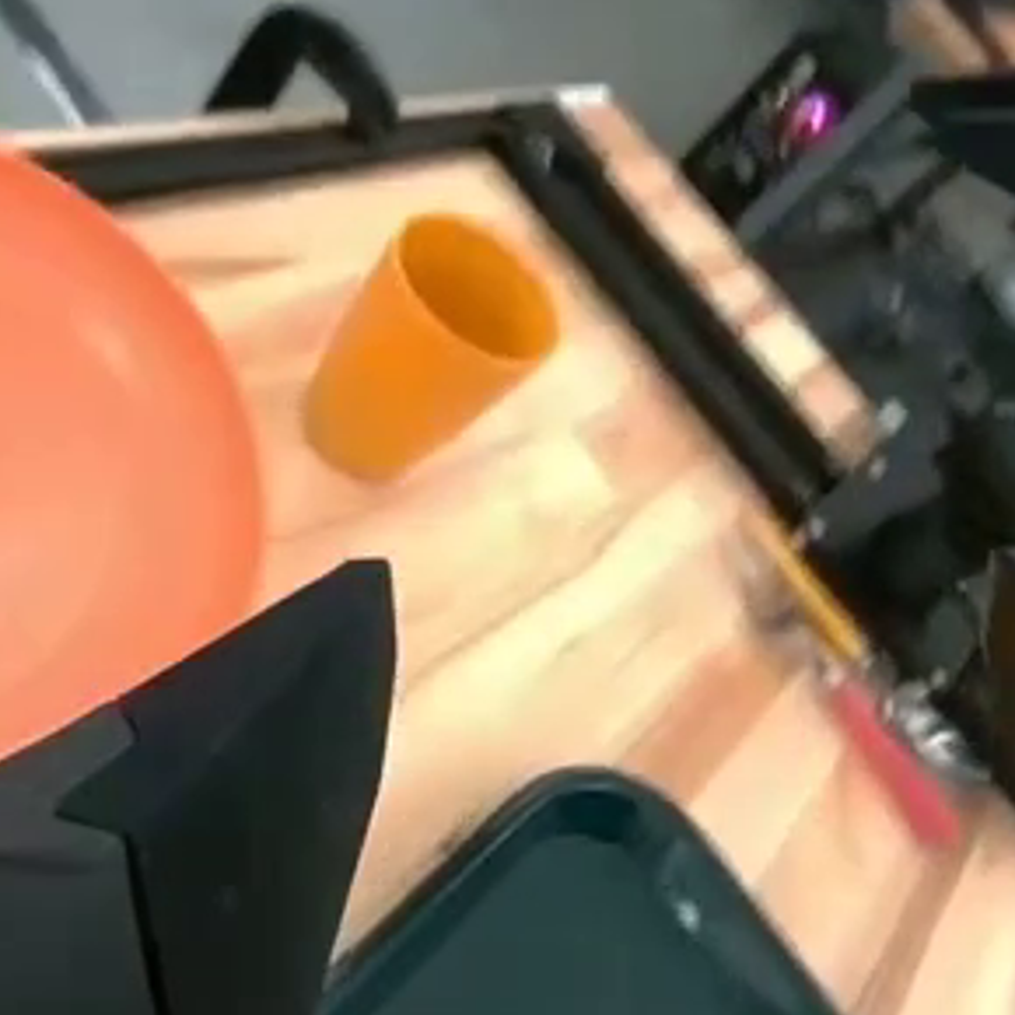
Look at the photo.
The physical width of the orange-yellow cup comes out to 2.7 inches.
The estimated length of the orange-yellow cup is 4.6 inches.
